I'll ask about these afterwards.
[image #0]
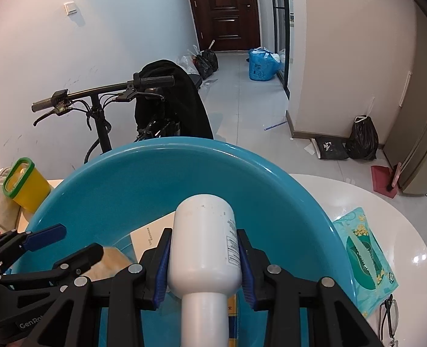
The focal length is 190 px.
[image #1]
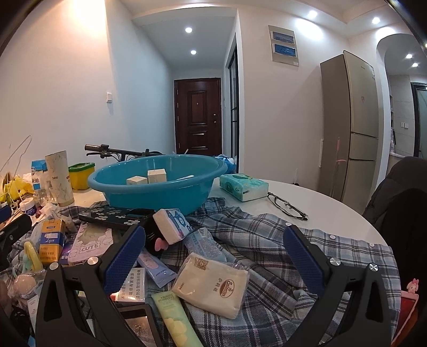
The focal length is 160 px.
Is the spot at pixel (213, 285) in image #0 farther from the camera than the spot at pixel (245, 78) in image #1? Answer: no
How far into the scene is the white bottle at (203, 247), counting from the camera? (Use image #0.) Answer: 0.086 meters
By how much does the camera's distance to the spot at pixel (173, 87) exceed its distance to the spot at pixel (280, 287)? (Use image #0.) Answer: 0.732 meters
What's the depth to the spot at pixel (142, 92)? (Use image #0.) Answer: 0.472 meters
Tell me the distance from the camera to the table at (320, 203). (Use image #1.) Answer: 0.369 meters
